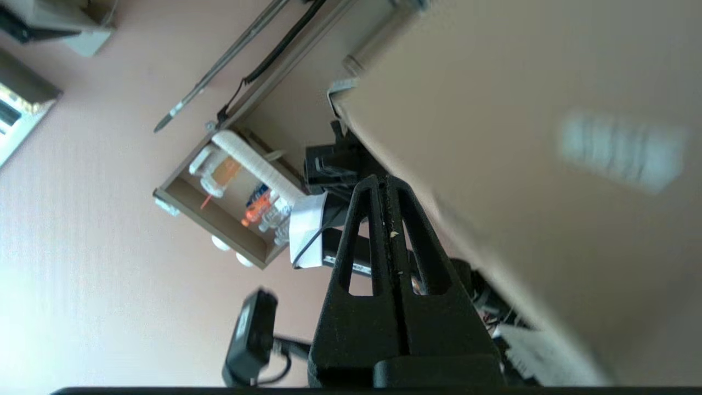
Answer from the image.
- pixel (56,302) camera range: 1585 mm
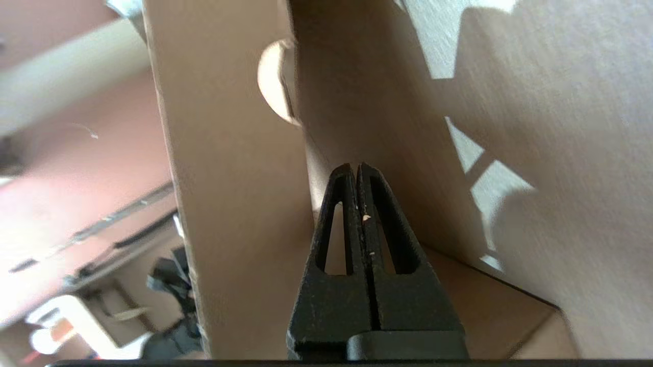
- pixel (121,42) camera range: 1029 mm
